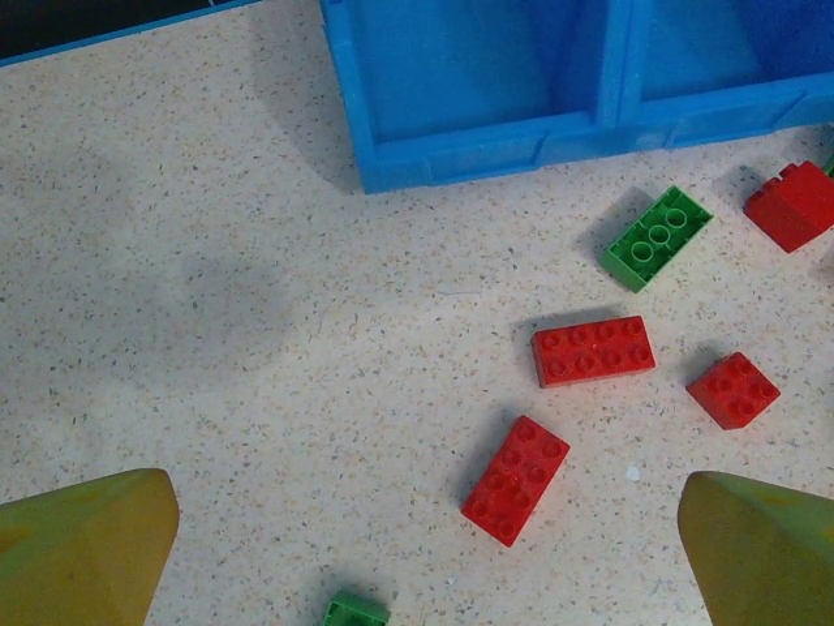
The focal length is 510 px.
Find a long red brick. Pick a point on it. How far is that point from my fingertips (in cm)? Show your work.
Where the fingertips would meet: at (423, 498), depth ≈ 9.3 cm
Long red brick: at (517, 479), depth ≈ 27.4 cm
Ahead = object depth - fingertip depth = 27.4 - 9.3 = 18.1 cm
Right of the fingertips ≈ 5.3 cm
Down from the fingertips ≈ 5.6 cm
Straight-line distance = √(ahead² + right² + down²) = √(18.1² + 5.3² + 5.6²) = 19.7 cm
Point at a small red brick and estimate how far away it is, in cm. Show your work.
Location: (734, 389)
Edges: (708, 414), (757, 369)
Span in pixels = √((757 - 708)² + (414 - 369)²) = 67 px
Real span ≈ 3.6 cm
Distance = focal length · real span / span in pixels = 510 · 3.6 / 67 = 27.4 cm
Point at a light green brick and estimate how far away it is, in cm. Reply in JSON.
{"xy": [658, 235], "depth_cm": 31.4}
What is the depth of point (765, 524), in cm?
7.0
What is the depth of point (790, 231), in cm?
31.0
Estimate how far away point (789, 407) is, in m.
0.294
